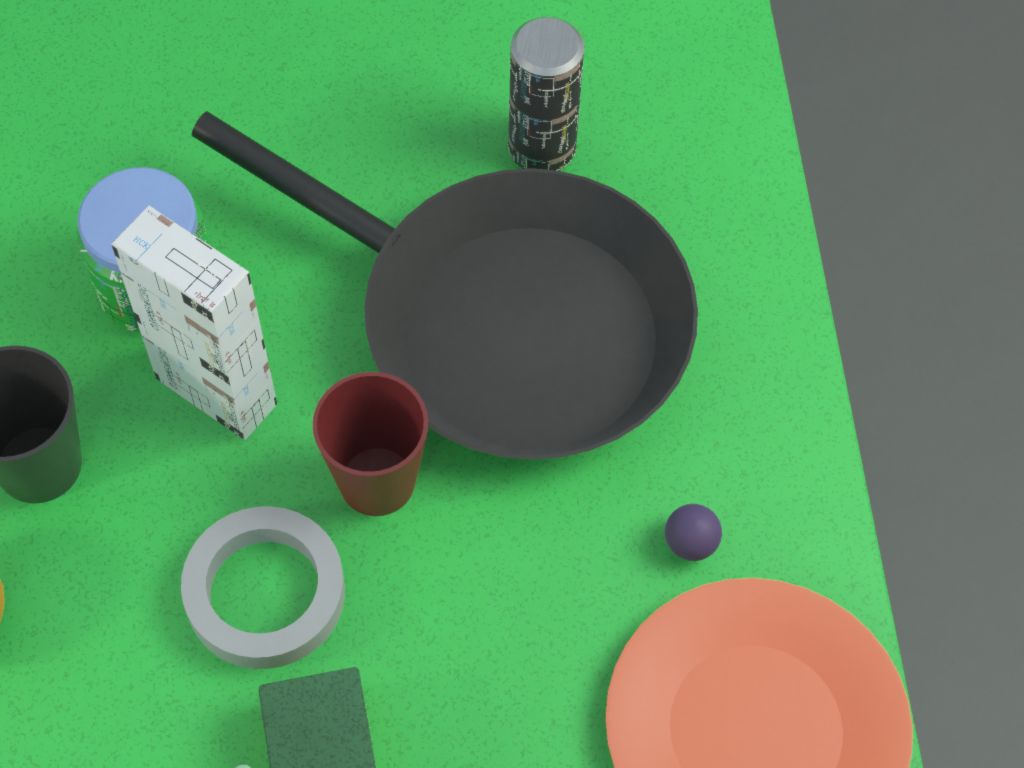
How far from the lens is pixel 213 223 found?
4.683 ft

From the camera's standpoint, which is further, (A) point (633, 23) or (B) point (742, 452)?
(A) point (633, 23)

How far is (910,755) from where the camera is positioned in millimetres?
1227

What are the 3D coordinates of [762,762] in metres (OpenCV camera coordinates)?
(0.166, 0.250, 1.238)

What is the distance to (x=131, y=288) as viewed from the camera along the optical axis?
124.1 centimetres

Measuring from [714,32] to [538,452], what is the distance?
0.42 m

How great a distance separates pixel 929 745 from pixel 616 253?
83.5cm

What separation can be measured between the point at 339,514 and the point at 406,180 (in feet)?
0.93

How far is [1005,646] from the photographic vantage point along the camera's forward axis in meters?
2.04

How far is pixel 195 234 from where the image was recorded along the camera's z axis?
132.6 cm

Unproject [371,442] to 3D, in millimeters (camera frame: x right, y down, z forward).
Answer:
(-100, 42, 1331)

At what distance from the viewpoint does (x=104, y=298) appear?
135.3 cm

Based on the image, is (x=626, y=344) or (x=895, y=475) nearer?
(x=626, y=344)

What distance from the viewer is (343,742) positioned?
1.20 m

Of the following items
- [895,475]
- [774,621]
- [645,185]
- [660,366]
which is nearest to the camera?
[774,621]

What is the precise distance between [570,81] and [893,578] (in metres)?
0.93

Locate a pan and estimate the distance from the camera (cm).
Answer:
(513, 302), 139.5 cm

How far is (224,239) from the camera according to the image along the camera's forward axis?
142.1cm
